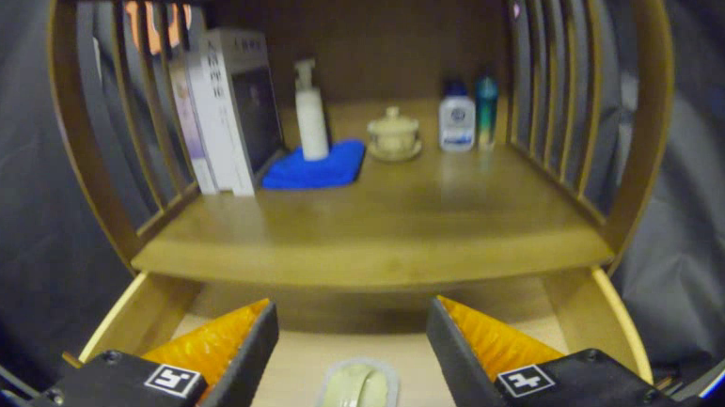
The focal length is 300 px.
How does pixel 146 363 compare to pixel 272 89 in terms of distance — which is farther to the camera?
pixel 272 89

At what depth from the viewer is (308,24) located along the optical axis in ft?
1.406

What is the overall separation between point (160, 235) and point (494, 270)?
39.6 centimetres

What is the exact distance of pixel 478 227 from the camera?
0.997ft

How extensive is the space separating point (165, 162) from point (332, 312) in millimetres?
335

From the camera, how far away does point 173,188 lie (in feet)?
1.328

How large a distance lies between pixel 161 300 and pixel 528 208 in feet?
1.562

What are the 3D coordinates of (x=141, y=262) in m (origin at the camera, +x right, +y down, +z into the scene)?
(-0.263, 0.087, 0.283)

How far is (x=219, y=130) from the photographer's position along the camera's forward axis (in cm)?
37.8

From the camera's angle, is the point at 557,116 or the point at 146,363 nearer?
the point at 146,363

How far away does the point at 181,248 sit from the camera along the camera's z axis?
311 mm

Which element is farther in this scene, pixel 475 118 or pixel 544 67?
pixel 475 118

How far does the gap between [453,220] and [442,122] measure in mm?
245

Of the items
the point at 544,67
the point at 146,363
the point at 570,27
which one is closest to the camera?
the point at 146,363

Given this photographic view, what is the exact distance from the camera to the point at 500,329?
0.107 m

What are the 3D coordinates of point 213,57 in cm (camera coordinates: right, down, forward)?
(-19.5, -21.5, 31.6)

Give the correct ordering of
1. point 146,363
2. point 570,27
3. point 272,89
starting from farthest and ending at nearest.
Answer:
point 272,89 → point 570,27 → point 146,363

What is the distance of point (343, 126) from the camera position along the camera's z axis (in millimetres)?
535

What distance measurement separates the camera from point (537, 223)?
11.60 inches

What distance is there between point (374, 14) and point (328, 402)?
0.619m

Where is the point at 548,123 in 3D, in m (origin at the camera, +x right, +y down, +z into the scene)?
(0.258, -0.122, 0.346)

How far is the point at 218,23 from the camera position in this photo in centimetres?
41.6

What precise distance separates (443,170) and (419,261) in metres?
0.222
